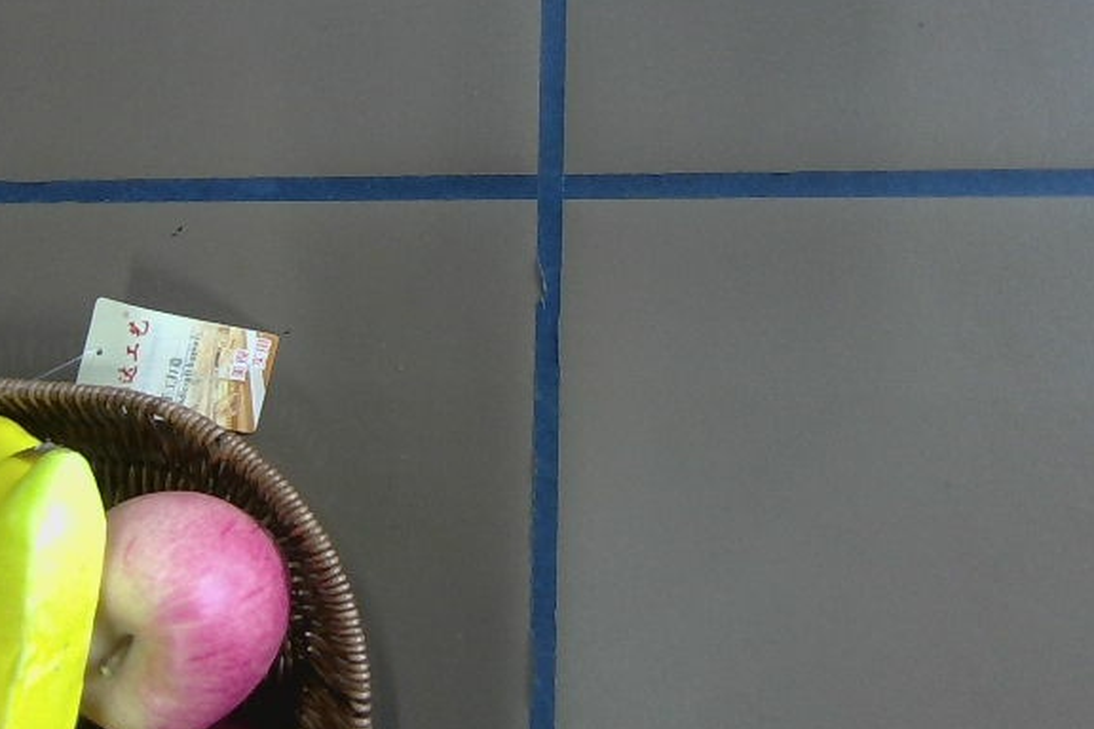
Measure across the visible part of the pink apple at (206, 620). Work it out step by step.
Actual size ~ 6.3 cm
Edges: (99, 606), (286, 632)
Size in pixels = sqrt((286 - 99)**2 + (632 - 606)**2) = 189 px
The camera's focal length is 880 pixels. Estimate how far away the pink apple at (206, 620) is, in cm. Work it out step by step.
Distance from the camera = focal length * actual size / size in pixels = 880 * 6.3 / 189 = 29.3 cm
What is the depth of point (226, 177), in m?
0.372
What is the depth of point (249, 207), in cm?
37.1
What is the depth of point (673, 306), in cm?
34.3
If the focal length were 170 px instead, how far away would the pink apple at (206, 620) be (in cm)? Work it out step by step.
Distance from the camera = focal length * actual size / size in pixels = 170 * 6.3 / 189 = 5.7 cm
